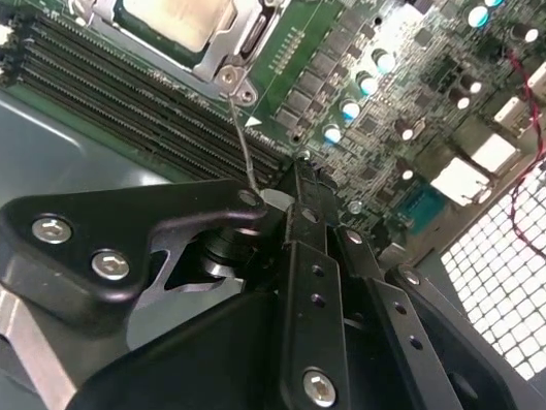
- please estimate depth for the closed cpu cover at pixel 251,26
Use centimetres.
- 17.9 centimetres
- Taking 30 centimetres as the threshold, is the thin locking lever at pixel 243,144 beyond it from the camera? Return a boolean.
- False
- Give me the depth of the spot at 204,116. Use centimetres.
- 20.5 centimetres
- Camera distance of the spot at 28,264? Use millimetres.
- 64 millimetres
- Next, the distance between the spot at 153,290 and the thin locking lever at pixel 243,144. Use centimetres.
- 12.6 centimetres
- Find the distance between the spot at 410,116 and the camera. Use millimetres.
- 201 millimetres
